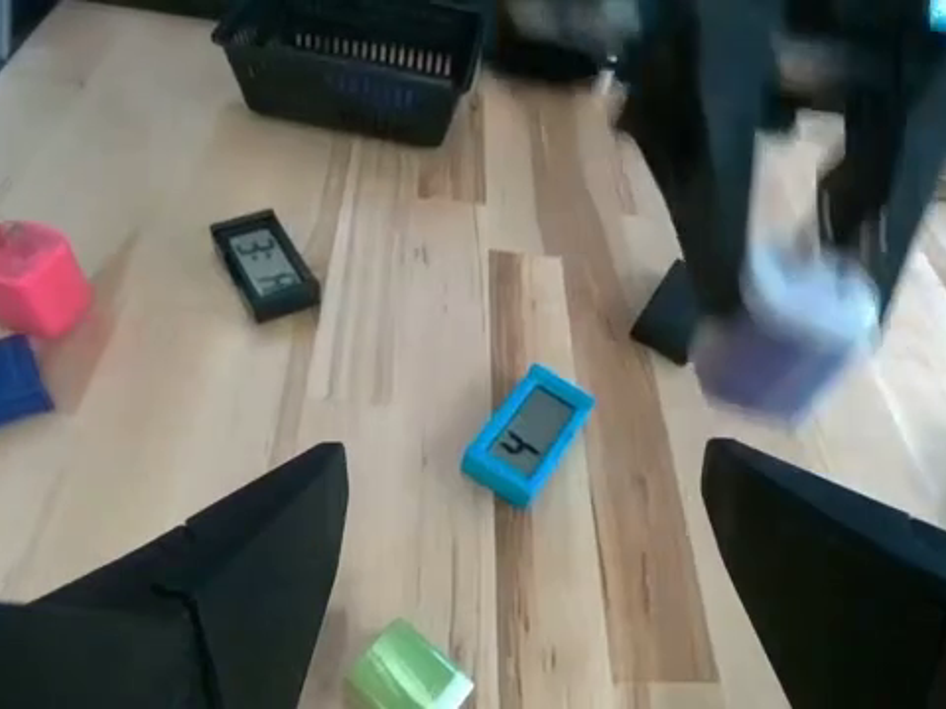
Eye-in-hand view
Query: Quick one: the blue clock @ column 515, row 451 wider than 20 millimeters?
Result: Yes.
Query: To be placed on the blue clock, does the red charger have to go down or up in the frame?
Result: down
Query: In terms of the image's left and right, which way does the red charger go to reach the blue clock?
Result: right
